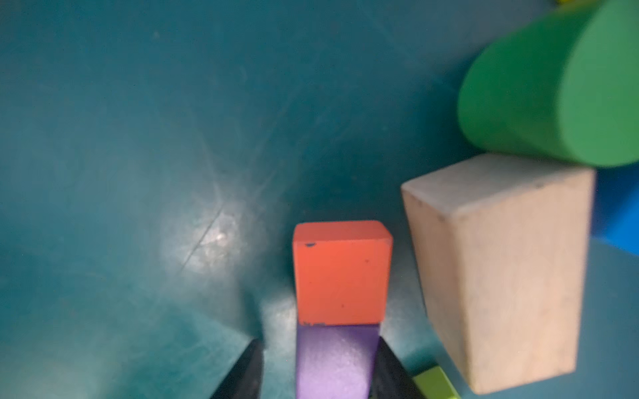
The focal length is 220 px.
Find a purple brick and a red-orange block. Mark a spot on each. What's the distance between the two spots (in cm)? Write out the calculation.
Purple brick: at (335, 349), depth ≈ 7.8 cm
Red-orange block: at (340, 251), depth ≈ 6.7 cm
Offset across the image ≈ 3.4 cm
Depth offset = 7.8 - 6.7 = 1.1 cm
Distance = √(offset across the image² + depth offset²) = √(3.4² + 1.1²) = 3.6 cm
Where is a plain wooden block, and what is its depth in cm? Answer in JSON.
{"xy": [498, 212], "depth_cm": 4.8}
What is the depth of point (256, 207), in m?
0.077
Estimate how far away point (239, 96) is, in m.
0.066
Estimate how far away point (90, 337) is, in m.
0.097
